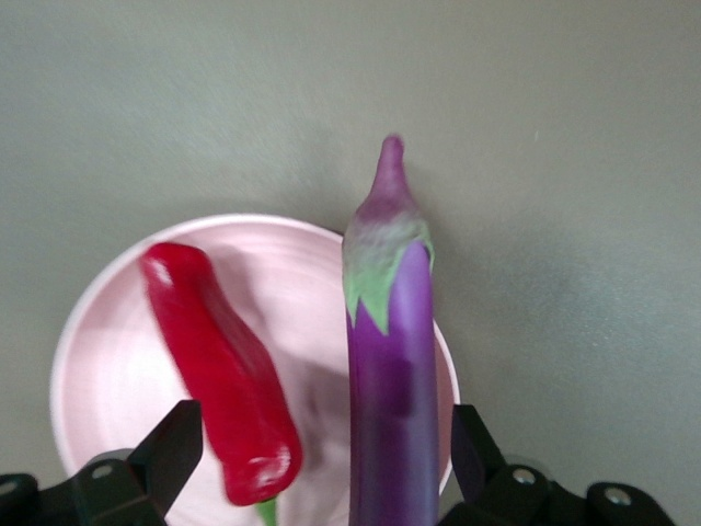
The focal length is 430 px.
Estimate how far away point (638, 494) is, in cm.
9.5
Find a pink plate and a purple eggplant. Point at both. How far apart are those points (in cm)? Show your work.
Pink plate: at (115, 380), depth ≈ 22.0 cm
Purple eggplant: at (388, 249), depth ≈ 14.6 cm
Offset across the image ≈ 15.1 cm
Depth offset = 22.0 - 14.6 = 7.4 cm
Distance = √(offset across the image² + depth offset²) = √(15.1² + 7.4²) = 16.8 cm
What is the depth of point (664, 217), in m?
0.212
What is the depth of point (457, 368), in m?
0.226
